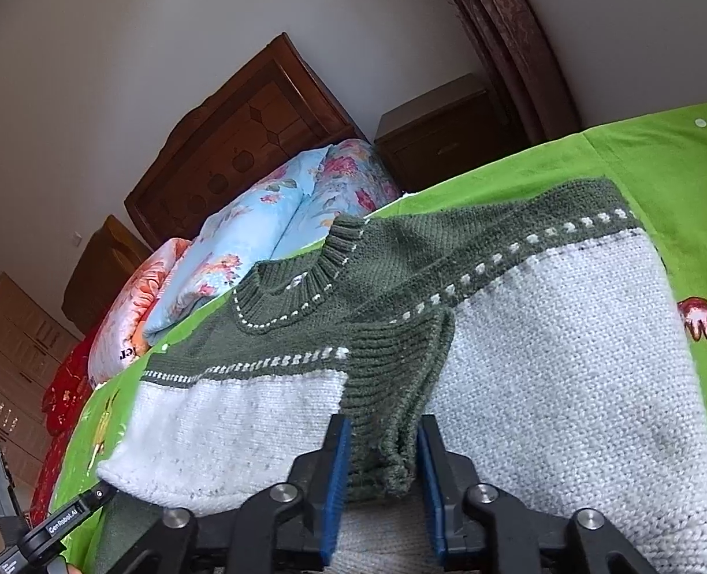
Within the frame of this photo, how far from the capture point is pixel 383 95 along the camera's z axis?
1.476 m

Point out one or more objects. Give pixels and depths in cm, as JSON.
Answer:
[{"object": "sweater", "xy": [557, 367], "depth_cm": 9.7}]

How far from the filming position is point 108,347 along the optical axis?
1099 millimetres

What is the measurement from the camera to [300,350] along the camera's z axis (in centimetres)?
18.7

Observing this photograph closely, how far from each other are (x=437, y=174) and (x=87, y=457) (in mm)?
1410

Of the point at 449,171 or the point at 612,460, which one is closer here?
the point at 612,460

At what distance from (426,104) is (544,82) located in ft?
1.673

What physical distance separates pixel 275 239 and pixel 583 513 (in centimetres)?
105.2

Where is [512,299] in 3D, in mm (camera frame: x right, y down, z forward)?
(60, 4, 126)

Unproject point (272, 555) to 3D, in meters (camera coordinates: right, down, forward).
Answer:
(-0.017, 0.050, 0.052)

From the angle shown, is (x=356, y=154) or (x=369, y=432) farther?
(x=356, y=154)

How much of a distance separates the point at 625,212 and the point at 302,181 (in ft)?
4.020

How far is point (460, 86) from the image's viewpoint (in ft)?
4.087

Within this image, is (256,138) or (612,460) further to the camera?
(256,138)

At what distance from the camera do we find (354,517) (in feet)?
0.362

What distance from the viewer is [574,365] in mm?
93

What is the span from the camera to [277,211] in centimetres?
110.4

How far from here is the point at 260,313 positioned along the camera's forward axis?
290mm
